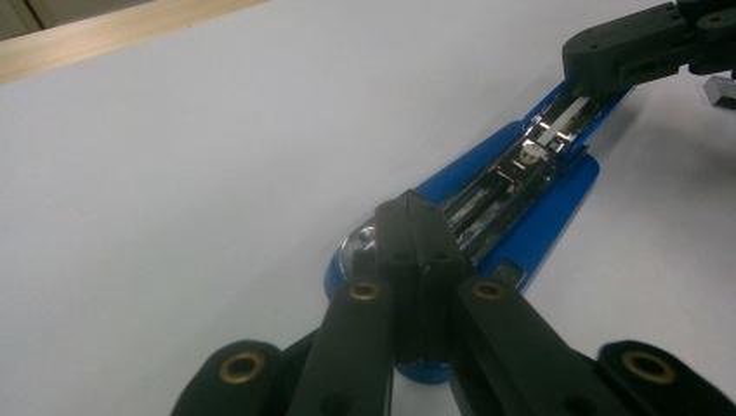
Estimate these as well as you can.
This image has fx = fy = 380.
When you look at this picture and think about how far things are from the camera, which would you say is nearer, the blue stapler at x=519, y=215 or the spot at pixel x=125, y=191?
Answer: The nearer one is the blue stapler at x=519, y=215.
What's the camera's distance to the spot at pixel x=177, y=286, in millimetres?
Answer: 135 millimetres.
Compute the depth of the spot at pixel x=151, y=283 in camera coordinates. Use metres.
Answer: 0.135 metres.
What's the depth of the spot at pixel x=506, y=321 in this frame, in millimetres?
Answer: 63 millimetres, roughly.
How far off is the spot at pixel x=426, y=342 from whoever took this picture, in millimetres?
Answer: I'd say 81 millimetres.
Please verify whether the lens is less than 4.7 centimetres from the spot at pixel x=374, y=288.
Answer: no
